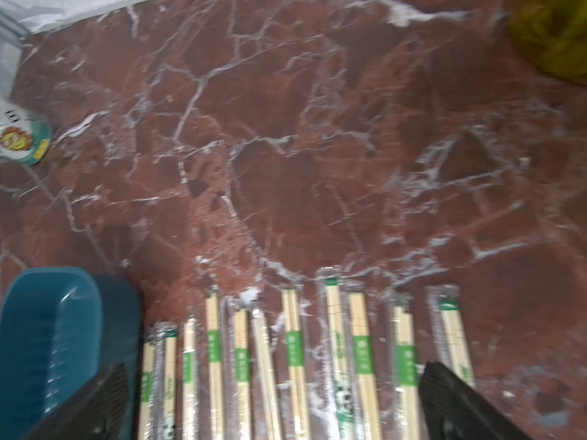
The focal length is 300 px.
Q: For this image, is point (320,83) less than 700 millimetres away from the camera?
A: yes
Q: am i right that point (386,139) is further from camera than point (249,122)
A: no
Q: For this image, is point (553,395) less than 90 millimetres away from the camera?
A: no
